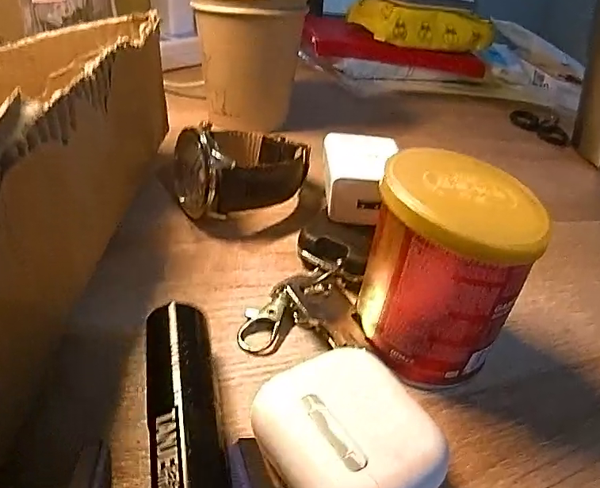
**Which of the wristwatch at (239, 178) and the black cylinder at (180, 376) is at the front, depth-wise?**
The black cylinder.

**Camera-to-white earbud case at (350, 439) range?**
0.113 meters.

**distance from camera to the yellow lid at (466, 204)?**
0.137 meters.

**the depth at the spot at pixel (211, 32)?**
0.268 meters.

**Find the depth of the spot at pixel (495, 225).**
0.131 meters.

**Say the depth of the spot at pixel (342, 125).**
0.333 meters.

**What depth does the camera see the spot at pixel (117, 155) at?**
0.169 meters.

